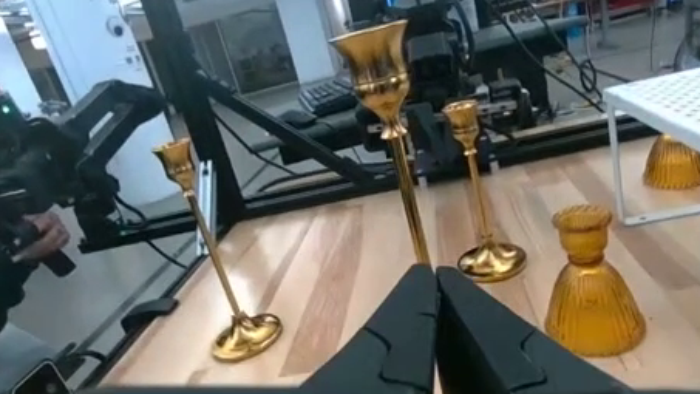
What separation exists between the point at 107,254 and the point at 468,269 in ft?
2.013

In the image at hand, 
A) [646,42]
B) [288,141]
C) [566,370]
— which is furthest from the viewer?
[646,42]

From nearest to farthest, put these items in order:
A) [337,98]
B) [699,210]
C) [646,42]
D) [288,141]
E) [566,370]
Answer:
[566,370], [699,210], [288,141], [337,98], [646,42]

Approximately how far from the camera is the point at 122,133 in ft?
2.943

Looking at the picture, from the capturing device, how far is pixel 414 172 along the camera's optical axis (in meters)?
0.730

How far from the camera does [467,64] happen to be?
21.62 inches

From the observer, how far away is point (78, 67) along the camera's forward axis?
3.381m

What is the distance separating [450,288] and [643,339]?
1.010ft

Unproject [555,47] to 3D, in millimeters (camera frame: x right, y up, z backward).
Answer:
(431, 313, -1025)

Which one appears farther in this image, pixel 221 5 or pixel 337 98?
pixel 221 5

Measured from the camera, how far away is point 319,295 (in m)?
0.507

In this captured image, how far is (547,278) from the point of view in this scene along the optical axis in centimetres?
42.2

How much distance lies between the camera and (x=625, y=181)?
55.8 cm

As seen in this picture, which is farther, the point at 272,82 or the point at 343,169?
the point at 272,82

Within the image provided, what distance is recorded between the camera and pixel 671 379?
28.8 cm

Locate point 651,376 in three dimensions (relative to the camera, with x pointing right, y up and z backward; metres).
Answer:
(0.185, -0.110, -0.294)

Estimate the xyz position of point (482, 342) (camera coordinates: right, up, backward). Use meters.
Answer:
(0.018, -0.020, -0.068)

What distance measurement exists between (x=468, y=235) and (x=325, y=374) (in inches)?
19.49

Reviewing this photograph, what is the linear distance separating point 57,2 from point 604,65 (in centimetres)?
383.4

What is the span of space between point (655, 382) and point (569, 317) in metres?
0.064

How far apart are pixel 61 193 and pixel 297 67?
365.0 centimetres

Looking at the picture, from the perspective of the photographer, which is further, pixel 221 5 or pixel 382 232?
pixel 221 5

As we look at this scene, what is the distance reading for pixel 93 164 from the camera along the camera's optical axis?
32.09 inches
